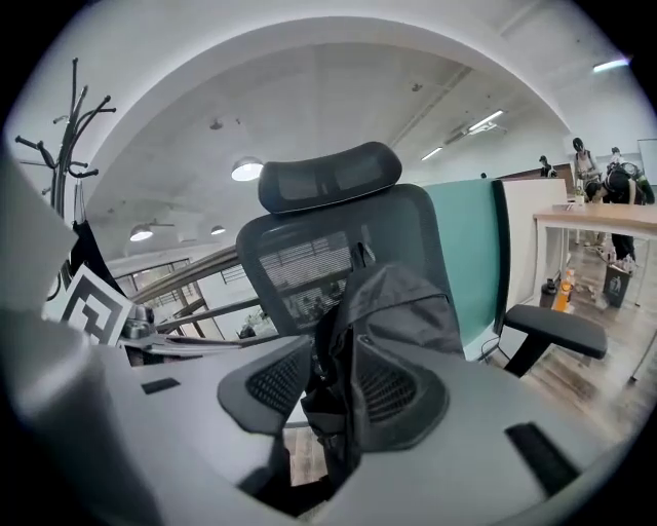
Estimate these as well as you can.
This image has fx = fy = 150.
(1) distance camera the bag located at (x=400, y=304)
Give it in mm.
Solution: 243 millimeters.
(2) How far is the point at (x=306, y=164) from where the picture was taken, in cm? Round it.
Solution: 36 centimeters.
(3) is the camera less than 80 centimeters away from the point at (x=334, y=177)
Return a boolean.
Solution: True
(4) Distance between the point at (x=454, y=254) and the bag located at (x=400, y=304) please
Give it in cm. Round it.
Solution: 44 centimeters.
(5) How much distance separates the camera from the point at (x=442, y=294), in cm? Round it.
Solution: 22 centimeters.
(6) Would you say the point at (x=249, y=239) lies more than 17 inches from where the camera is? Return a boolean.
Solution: False
